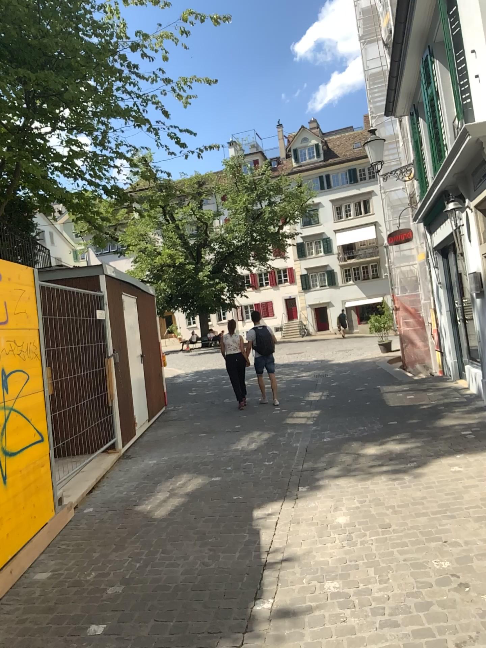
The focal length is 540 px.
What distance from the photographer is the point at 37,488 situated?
404cm

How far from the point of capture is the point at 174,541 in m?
3.88

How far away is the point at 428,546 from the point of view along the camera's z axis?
317 cm

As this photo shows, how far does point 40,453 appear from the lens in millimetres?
4117

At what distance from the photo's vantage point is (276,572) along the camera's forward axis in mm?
3203

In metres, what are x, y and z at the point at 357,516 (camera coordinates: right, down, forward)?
(0.79, 1.36, 3.80)

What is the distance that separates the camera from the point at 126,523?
171 inches

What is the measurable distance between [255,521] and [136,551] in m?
0.88

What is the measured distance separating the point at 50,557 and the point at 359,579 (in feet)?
7.26

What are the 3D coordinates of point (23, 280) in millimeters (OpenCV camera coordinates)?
(-1647, -306, 4051)

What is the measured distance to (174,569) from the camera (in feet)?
11.3

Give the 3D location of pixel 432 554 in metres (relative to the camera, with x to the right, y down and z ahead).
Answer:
(1.06, 1.31, 3.06)

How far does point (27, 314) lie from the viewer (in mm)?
4051

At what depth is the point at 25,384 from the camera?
392 centimetres
